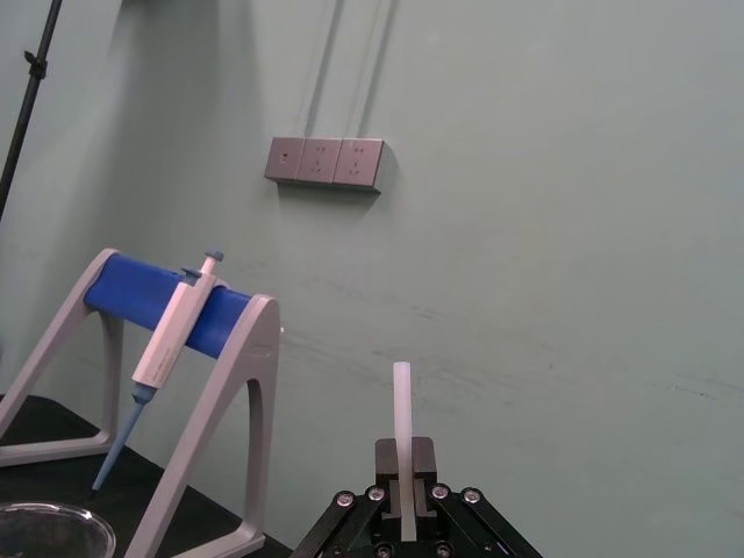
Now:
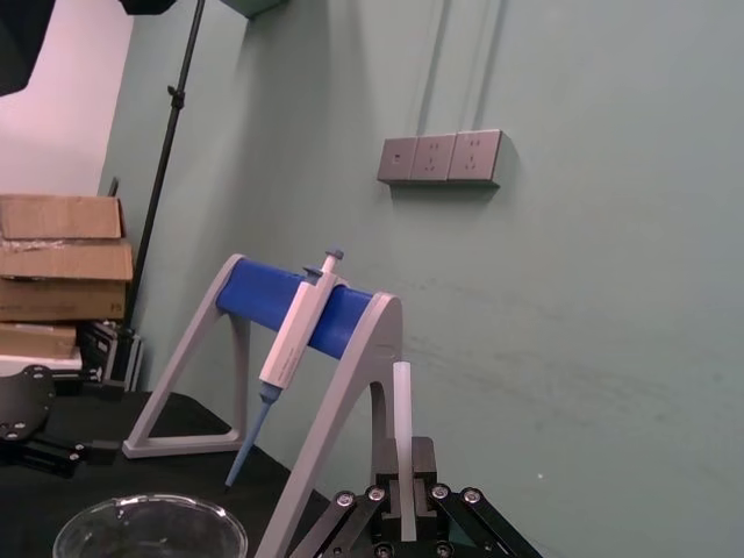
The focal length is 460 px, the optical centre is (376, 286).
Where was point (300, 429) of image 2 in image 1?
[178, 428]
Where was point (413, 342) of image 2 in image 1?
[294, 337]
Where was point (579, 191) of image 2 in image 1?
[449, 202]
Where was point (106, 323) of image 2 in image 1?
out of view
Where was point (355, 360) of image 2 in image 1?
[232, 360]
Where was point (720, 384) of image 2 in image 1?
[551, 373]
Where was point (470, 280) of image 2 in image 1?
[351, 280]
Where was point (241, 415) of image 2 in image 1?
[111, 416]
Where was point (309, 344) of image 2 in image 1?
[186, 344]
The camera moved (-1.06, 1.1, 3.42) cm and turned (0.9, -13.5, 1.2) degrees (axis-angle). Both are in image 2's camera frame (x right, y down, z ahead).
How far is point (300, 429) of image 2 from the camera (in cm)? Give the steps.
Same point in image 1: (178, 428)
Lens distortion: small
With the camera's turn undone = (178, 428) rotated by (-0.9, 13.5, -1.2) degrees = (299, 429)
Shift in x = 299 - 300 = -1 px, too small to triangulate
Depth by eye ≈ 104.0 cm
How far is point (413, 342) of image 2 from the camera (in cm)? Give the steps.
Same point in image 1: (294, 337)
Lens distortion: small
With the camera's turn undone = (294, 337) rotated by (-0.9, 13.5, -1.2) degrees = (404, 344)
Shift in x = 404 - 413 = -9 px, too small to triangulate
Depth by eye ≈ 85.1 cm
